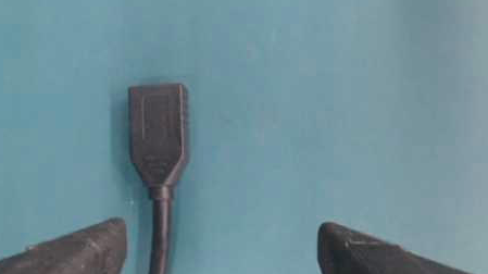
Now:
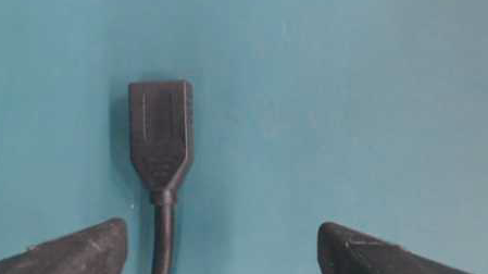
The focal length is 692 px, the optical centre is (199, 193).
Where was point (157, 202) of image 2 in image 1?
[155, 198]
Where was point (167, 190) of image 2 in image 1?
[165, 186]
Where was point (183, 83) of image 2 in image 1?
[179, 86]
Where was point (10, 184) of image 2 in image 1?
[16, 182]
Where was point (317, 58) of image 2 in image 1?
[307, 62]
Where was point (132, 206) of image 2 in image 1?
[131, 202]
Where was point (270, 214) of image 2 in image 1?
[263, 210]
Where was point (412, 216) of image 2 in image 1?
[399, 212]
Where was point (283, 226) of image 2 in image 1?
[275, 221]
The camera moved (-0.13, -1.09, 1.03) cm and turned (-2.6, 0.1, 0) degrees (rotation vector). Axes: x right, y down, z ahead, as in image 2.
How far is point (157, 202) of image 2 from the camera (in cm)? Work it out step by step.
Same point in image 1: (155, 198)
Lens distortion: small
With the camera's turn undone = (155, 198) rotated by (2.6, -0.1, 0) degrees = (154, 167)
Disparity in y = 167 - 202 = -35 px
Pixels from centre = 167 - 193 = -26 px
Depth = (focal length · move down - pixels from centre · move ahead) / disparity = (692 · (-1.09) - (-26) · 1.03) / (-35) = (-754.28 - (-26.78)) / (-35) = -727.5 / (-35) = 20.8 cm
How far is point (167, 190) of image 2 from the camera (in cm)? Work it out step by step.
Same point in image 1: (165, 186)
Lens distortion: small
With the camera's turn undone = (165, 186) rotated by (2.6, -0.1, 0) degrees = (164, 155)
Disparity in y = 155 - 190 = -35 px
Pixels from centre = 155 - 193 = -38 px
Depth = (focal length · move down - pixels from centre · move ahead) / disparity = (692 · (-1.09) - (-38) · 1.03) / (-35) = (-754.28 - (-39.14)) / (-35) = -715.14 / (-35) = 20.4 cm
